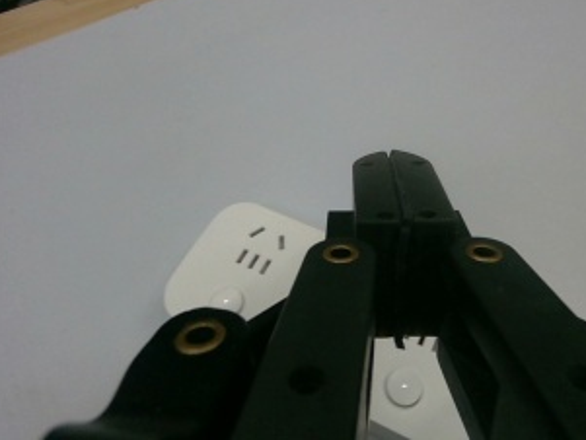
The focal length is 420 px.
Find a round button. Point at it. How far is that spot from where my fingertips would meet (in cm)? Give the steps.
Where the fingertips would meet: pixel (377, 188), depth ~ 10.8 cm
Round button: pixel (405, 386), depth ~ 17.1 cm
Ahead = object depth - fingertip depth = 17.1 - 10.8 = 6.3 cm
Right of the fingertips ~ 1.5 cm
Down from the fingertips ~ 7.8 cm
Straight-line distance = sqrt(ahead**2 + right**2 + down**2) = sqrt(6.3**2 + 1.5**2 + 7.8**2) = 10.1 cm
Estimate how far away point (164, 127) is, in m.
0.290
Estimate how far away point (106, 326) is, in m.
0.215
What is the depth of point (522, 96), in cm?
30.4
